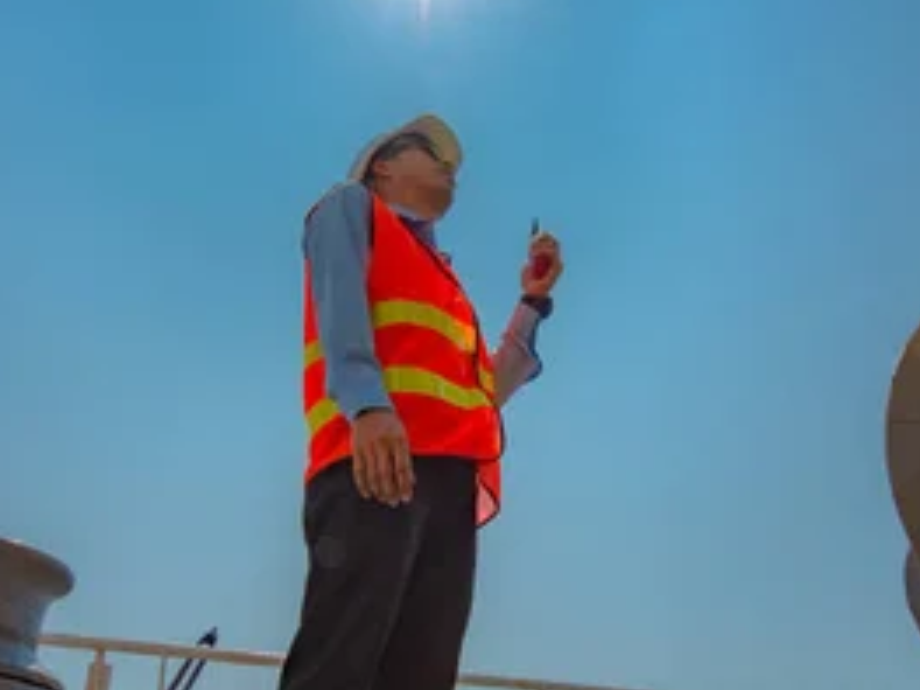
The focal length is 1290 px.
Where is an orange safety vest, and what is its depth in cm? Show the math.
Location: (414, 362)
Edge pixels: (372, 197), (477, 523)
Size in pixels = √((477 − 372)² + (523 − 197)²) = 342 px
Physical size ≈ 61.5 cm
Depth = focal length × physical size / size in pixels = 1290 × 61.5 / 342 = 232.0 cm
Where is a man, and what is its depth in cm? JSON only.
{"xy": [372, 607], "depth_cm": 207.9}
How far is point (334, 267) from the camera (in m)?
2.203
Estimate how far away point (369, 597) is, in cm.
207.8
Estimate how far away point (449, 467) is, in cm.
232.8
